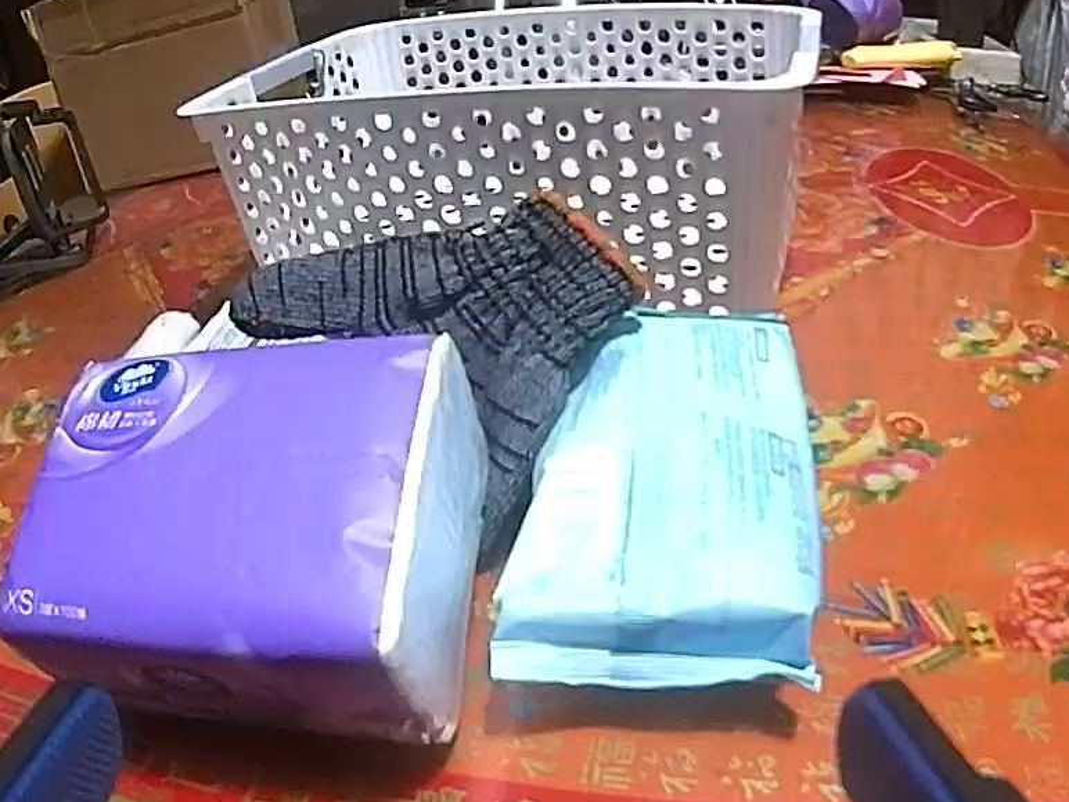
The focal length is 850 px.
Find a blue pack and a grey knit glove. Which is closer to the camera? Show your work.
Blue pack: pixel (668, 496), depth ≈ 23.2 cm
Grey knit glove: pixel (488, 315), depth ≈ 29.0 cm
Compare the depths: 23.2 < 29.0
Closer: blue pack
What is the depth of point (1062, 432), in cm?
29.0
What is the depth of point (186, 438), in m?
0.221
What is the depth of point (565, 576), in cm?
22.6
